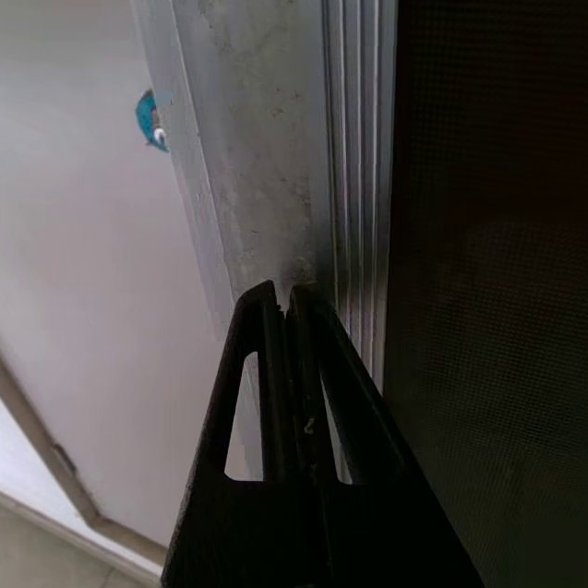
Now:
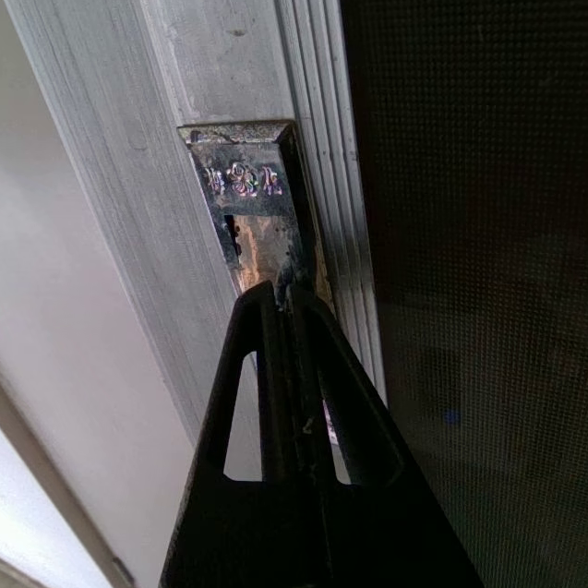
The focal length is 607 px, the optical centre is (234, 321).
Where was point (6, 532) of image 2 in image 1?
out of view
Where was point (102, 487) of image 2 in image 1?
[43, 363]
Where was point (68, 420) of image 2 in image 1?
[6, 283]
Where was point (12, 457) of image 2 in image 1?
out of view
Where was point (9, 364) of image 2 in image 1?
out of view
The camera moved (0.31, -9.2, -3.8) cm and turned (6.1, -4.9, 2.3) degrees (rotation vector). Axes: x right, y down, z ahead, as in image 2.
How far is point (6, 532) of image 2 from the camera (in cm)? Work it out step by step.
Same point in image 1: out of view, so can't triangulate
Estimated depth ≈ 143.9 cm
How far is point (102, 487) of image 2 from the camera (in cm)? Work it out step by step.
Same point in image 1: (43, 363)
Lens distortion: small
Without the rotation = (43, 363) rotated by (-6.1, 4.9, -2.3) degrees = (100, 434)
Parallax in y = 434 − 487 = -53 px
Pixels from centre = 434 − 321 = 113 px
Depth = (focal length × move down − pixels from centre × move ahead) ÷ parallax = (607 × (-9.2) − 113 × (-3.8)) ÷ (-53) = (-5584.4 − (-429.4)) ÷ (-53) = -5155 ÷ (-53) = 97.3 cm
